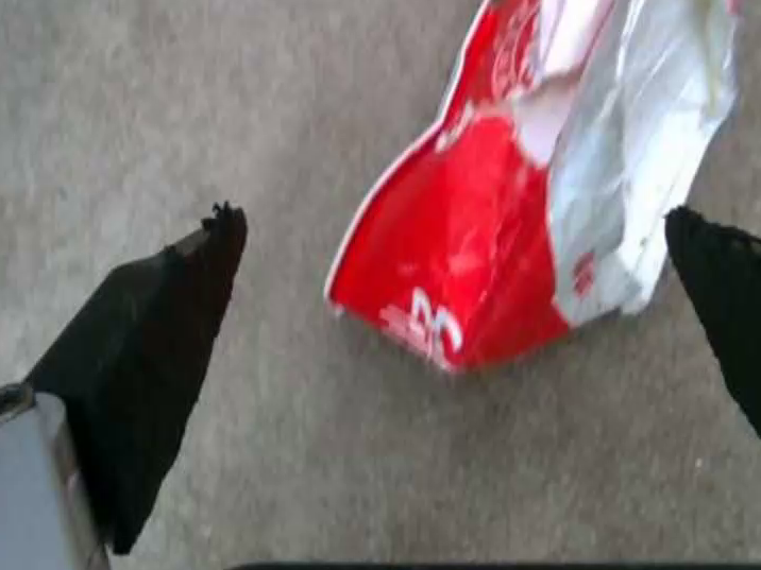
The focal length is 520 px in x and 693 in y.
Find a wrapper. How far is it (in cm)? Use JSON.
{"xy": [508, 230], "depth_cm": 13.4}
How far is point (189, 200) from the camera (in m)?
0.192
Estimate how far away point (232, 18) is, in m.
0.207
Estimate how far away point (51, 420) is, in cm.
6.6
